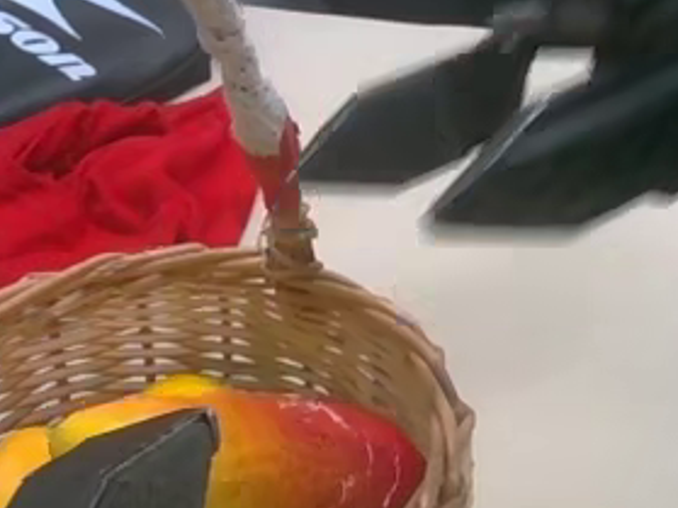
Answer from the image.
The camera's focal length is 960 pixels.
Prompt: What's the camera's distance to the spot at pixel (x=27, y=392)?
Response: Around 35.1 centimeters

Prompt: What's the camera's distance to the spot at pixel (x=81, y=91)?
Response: Around 67.2 centimeters

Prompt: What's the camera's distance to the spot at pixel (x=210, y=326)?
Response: Around 37.3 centimeters

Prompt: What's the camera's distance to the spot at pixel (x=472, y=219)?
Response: Around 18.3 centimeters

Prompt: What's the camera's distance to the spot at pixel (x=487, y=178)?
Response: Around 17.9 centimeters

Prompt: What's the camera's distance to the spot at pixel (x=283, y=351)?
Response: Around 37.3 centimeters

